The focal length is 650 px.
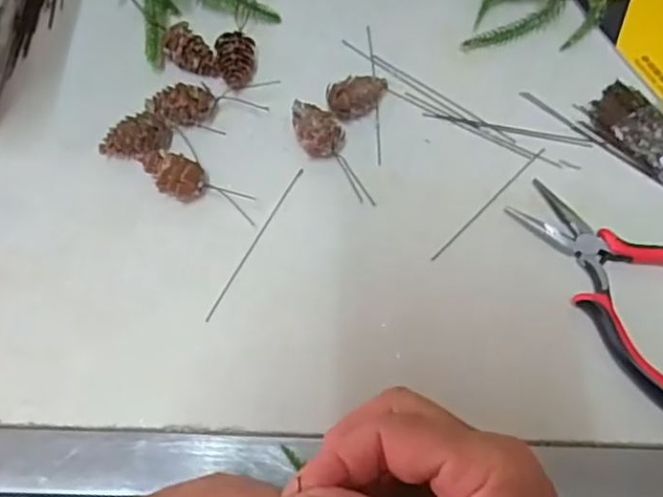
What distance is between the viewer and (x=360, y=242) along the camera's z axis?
1.136 feet

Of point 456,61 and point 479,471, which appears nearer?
point 479,471

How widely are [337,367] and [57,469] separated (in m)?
0.136

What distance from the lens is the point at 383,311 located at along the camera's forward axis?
1.081 ft

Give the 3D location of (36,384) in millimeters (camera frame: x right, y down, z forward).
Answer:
(-142, 66, 309)

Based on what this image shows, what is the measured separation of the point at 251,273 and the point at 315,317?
4.1 centimetres

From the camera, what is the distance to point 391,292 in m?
0.335

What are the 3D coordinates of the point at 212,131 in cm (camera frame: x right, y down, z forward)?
(-6.8, -6.7, 36.9)

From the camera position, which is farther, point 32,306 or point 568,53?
point 568,53

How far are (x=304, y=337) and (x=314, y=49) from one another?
183 mm

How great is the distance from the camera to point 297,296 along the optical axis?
13.00 inches

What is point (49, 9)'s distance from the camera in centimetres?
39.6

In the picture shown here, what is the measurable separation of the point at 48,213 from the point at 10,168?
1.45 inches

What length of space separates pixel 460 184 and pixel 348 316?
10.4cm

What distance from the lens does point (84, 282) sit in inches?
12.99

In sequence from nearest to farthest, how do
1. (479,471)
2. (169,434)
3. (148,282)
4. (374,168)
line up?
(479,471) < (169,434) < (148,282) < (374,168)

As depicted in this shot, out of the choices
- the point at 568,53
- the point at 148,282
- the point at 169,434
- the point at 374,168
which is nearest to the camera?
the point at 169,434

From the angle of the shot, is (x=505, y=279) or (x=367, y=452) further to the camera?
(x=505, y=279)

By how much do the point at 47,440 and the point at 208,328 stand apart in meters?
0.089

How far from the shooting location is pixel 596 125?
38.3 cm

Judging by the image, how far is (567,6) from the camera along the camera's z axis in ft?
1.343

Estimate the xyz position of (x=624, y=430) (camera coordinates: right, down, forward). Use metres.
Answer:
(0.141, 0.088, 0.315)

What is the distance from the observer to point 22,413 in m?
0.303
